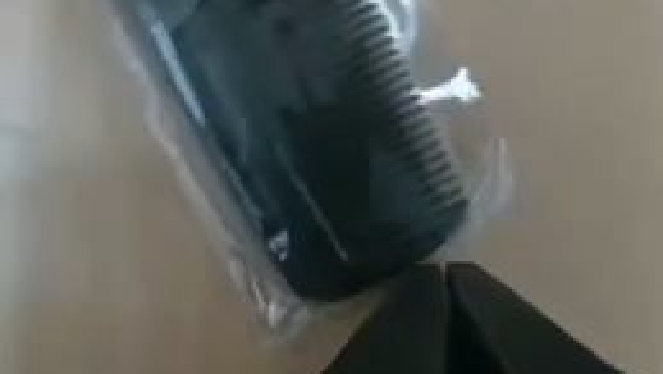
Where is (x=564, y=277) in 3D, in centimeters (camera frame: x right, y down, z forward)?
(2.7, 1.1, 9.7)

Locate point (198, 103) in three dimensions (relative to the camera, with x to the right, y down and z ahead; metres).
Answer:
(-0.015, -0.010, 0.097)

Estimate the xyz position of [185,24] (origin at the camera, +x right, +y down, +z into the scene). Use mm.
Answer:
(-17, -19, 95)

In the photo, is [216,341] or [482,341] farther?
[216,341]

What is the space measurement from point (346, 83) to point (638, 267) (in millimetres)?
40

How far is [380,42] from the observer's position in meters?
0.095

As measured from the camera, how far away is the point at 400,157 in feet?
0.313

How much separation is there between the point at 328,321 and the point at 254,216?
0.051 feet

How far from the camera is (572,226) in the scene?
96 millimetres

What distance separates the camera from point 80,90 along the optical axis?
0.324 feet

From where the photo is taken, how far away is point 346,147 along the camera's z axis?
0.314 ft

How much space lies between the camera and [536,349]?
7.9 centimetres

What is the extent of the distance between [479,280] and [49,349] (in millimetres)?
52

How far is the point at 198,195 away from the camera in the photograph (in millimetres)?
100

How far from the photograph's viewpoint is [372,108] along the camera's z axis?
0.313 feet

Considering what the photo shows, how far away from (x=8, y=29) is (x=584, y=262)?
0.072 metres

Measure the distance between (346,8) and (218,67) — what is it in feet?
0.053

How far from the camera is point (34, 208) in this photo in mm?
99
